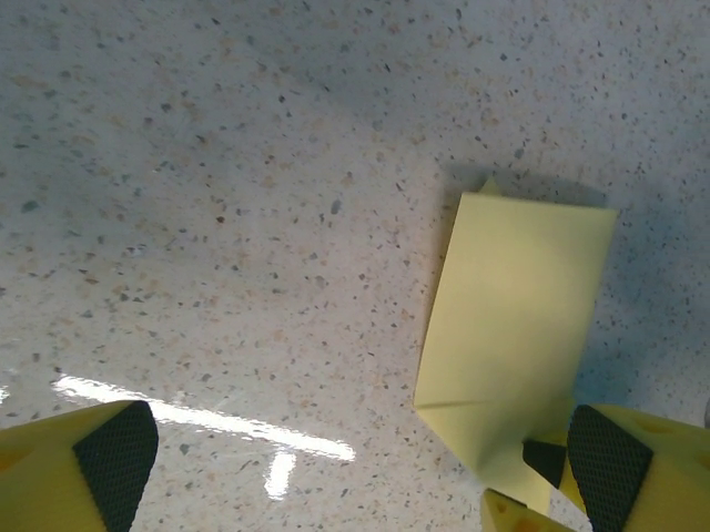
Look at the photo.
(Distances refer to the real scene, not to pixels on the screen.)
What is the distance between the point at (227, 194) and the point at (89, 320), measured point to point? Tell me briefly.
Best guess: 6 cm.
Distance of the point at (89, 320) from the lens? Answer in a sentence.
The point at (89, 320) sits about 14 cm away.
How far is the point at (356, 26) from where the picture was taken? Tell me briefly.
Estimated at 15 cm.
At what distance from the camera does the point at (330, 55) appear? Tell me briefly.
15 cm from the camera.
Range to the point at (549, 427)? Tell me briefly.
Roughly 23 cm.
